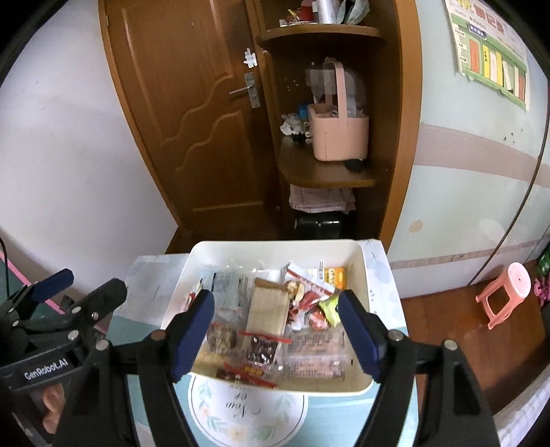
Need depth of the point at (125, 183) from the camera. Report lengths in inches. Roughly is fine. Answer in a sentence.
In camera coordinates, the point at (125, 183) has a depth of 39 inches.

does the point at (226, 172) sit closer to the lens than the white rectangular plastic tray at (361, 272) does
No.

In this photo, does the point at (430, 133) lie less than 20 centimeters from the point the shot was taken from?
No.

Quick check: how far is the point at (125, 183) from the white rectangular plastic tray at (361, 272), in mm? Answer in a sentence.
The distance of the point at (125, 183) from the white rectangular plastic tray at (361, 272) is about 1278 millimeters.

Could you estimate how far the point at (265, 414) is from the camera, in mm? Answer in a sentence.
In this image, the depth of the point at (265, 414) is roughly 242 millimeters.

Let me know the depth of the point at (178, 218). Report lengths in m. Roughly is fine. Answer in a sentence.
Looking through the camera, the point at (178, 218) is about 1.51 meters away.

